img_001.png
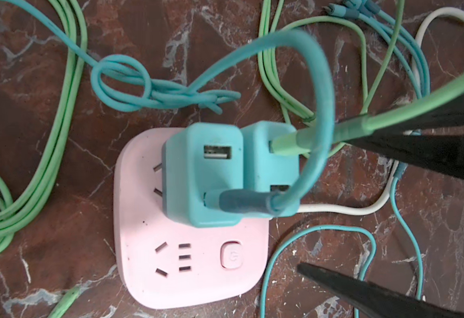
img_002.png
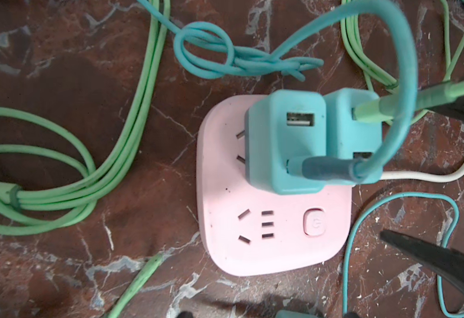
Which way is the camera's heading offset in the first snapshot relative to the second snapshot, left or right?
Right.

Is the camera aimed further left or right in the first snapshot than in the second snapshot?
Right.

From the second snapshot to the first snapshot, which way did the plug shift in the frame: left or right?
Left.

